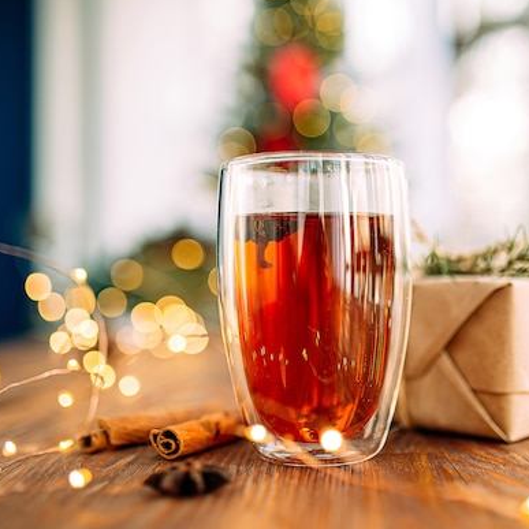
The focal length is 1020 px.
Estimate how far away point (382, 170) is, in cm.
41.2
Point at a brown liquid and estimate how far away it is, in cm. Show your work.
Location: (313, 317)
Edges: (313, 213), (313, 440)
Span in the image = 440 − 213 = 227 px
Physical span ≈ 9.1 cm
Depth = focal length × physical span ÷ span in the image = 1020 × 9.1 ÷ 227 = 40.9 cm
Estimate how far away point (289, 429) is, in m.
0.412
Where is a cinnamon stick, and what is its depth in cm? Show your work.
Location: (137, 427)
Edges: (78, 443), (218, 405)
Span in the image = √((218 − 78)² + (443 − 405)²) = 145 px
Physical span ≈ 6.1 cm
Depth = focal length × physical span ÷ span in the image = 1020 × 6.1 ÷ 145 = 42.9 cm
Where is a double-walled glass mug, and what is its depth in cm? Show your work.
Location: (313, 300)
Edges: (310, 152), (321, 464)
Span in the image = √((321 − 310)² + (464 − 152)²) = 312 px
Physical span ≈ 12.5 cm
Depth = focal length × physical span ÷ span in the image = 1020 × 12.5 ÷ 312 = 40.9 cm
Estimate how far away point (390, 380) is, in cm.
42.4
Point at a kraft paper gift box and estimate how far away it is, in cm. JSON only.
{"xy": [498, 354], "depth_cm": 43.3}
